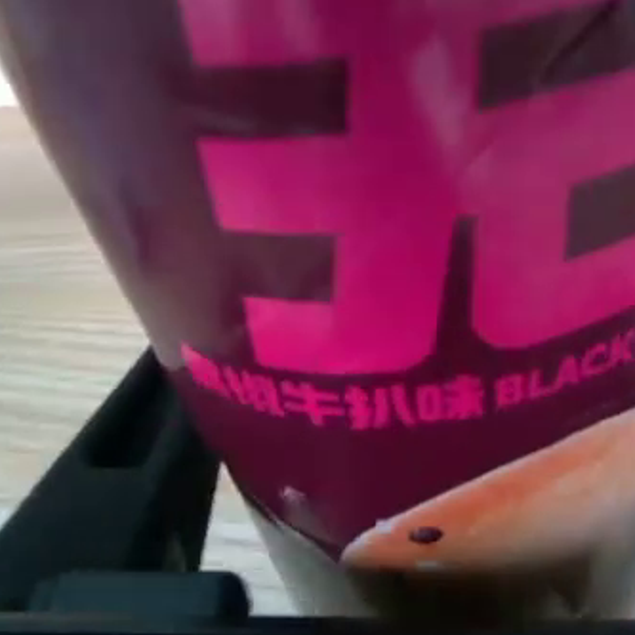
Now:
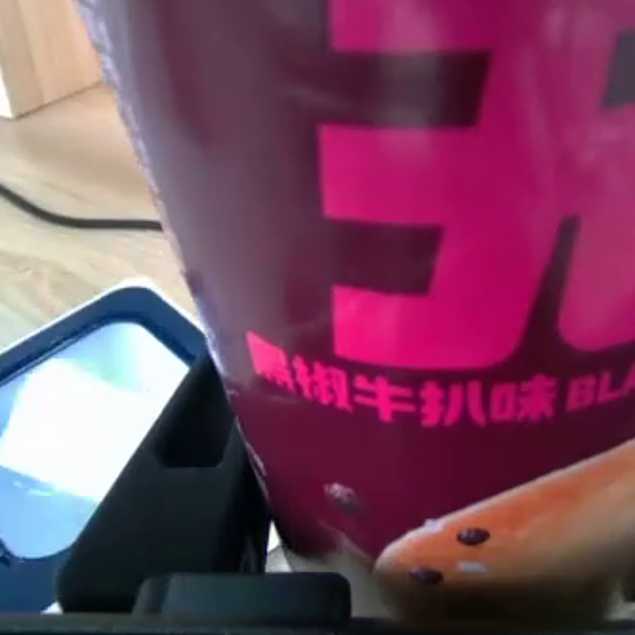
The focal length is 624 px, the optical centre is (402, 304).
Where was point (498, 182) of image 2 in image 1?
moved
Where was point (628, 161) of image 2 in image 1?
moved
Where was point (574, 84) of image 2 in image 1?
moved
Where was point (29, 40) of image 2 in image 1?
out of view
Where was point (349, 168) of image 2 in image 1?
moved
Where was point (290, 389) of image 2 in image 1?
on the gripper
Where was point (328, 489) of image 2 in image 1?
on the gripper
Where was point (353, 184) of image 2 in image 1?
moved
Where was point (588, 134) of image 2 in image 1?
moved
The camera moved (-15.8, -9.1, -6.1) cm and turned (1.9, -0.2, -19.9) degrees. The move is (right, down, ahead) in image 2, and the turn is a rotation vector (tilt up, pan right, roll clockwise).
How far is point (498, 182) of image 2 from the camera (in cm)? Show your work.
In image 1: it moved, so can't triangulate
Estimated depth ≈ 4.3 cm
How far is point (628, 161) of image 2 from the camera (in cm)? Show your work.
In image 1: it moved, so can't triangulate
Estimated depth ≈ 4.3 cm
